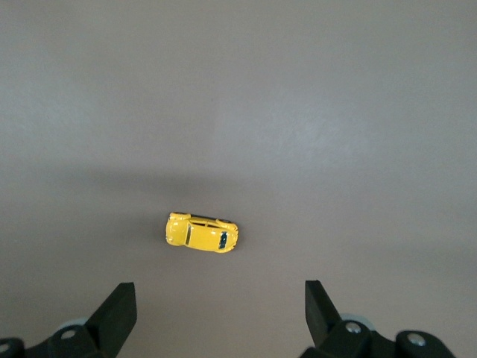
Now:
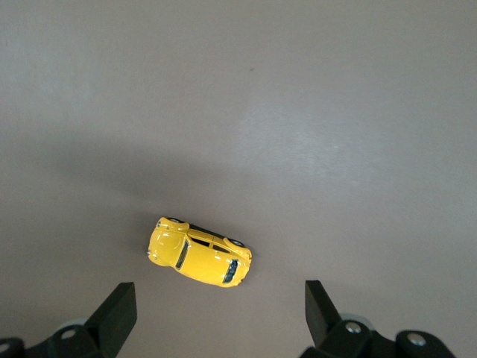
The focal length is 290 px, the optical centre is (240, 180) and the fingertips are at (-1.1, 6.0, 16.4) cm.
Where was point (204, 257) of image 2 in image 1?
[203, 234]
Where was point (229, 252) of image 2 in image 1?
[220, 227]
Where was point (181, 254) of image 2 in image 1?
[187, 234]
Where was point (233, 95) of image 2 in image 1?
[203, 120]
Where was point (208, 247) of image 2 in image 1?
[204, 226]
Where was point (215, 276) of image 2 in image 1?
[212, 245]
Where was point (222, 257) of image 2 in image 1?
[215, 232]
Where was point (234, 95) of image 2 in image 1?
[204, 119]
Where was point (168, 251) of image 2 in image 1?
[178, 235]
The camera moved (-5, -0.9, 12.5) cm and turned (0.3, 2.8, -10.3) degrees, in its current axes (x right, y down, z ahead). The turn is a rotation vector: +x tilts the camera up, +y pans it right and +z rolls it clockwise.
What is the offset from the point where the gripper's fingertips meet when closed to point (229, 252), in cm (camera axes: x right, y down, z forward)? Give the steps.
In image 1: (220, 227)
Lens distortion: small
Without the rotation = (220, 227) rotated by (-0.3, -2.8, 10.3) degrees = (197, 223)
Shift in x = 197 - 229 = -32 px
Pixels from centre = 197 - 240 = -43 px
Depth = (focal length * move right - pixels from centre * move ahead) / shift = (290 * (-5) - (-43) * 12.5) / (-32) = (-1450 - (-537.5)) / (-32) = -912.5 / (-32) = 28.5 cm
Right of the camera = (x - centre x) * depth / focal length = (229 - 240) * 28.5 / 290 = -1.1 cm
Down from the camera = (y - centre y) * depth / focal length = (252 - 180) * 28.5 / 290 = 7.1 cm
From the fingertips = (right, down, depth) - fingertips = (-1.1, 7.1, 28.5) - (-1.1, 6.0, 16.4) = (0.0, 1.1, 12.1) cm
Between the fingers? no
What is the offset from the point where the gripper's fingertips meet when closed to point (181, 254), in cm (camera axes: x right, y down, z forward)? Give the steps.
In image 1: (187, 234)
Lens distortion: small
Without the rotation = (187, 234) rotated by (-0.3, -2.8, 10.3) degrees = (163, 224)
Shift in y = 224 - 254 = -30 px
Pixels from centre = 224 - 180 = 44 px
Depth = (focal length * move down - pixels from centre * move ahead) / shift = (290 * (-0.9) - 44 * 12.5) / (-30) = (-261 - 550) / (-30) = -811 / (-30) = 27.0 cm
Right of the camera = (x - centre x) * depth / focal length = (181 - 240) * 27.0 / 290 = -5.5 cm
Down from the camera = (y - centre y) * depth / focal length = (254 - 180) * 27.0 / 290 = 6.9 cm
From the fingertips = (right, down, depth) - fingertips = (-5.5, 6.9, 27.0) - (-1.1, 6.0, 16.4) = (-4.4, 0.9, 10.6) cm
Between the fingers? no
